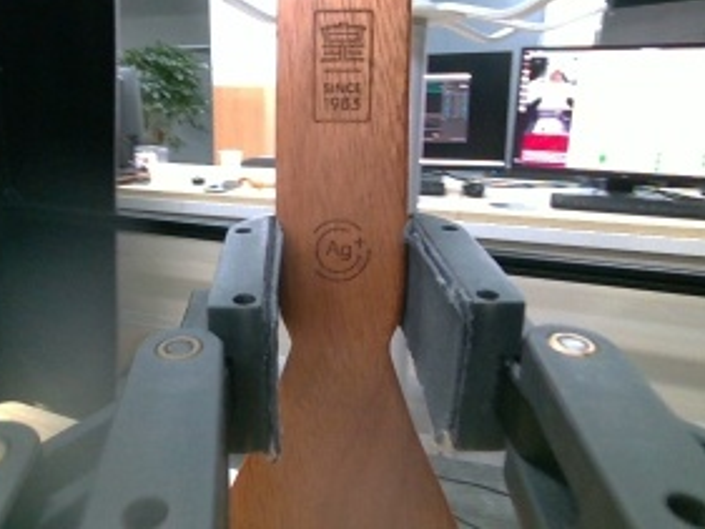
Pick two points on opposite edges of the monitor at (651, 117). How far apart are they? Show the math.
True size ≈ 37.8 cm
Edge pixels: (649, 46), (653, 184)
Size in the image = √((653 - 649)² + (184 - 46)²) = 138 px
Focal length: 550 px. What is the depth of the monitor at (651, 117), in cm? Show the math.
Distance = focal length · true size / size in the image = 550 · 37.8 / 138 = 150.7 cm
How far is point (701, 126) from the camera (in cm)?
146.2
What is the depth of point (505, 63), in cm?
162.7
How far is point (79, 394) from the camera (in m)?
1.51
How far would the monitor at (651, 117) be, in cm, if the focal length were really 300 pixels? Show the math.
Distance = focal length · true size / size in the image = 300 · 37.8 / 138 = 82.2 cm
